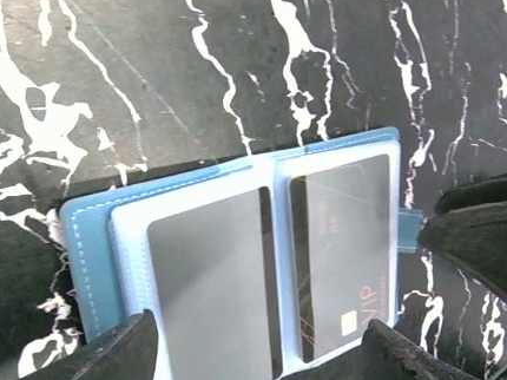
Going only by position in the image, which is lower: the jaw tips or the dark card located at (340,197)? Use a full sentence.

The jaw tips are lower in the image.

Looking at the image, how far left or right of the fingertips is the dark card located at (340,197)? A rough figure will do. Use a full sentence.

Taken left-right from the claw, the dark card located at (340,197) is located 0.03 m right.

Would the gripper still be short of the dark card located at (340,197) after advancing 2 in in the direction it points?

yes

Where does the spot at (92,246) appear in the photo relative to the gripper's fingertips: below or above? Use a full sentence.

The spot at (92,246) appears above the gripper's fingertips in the photo.

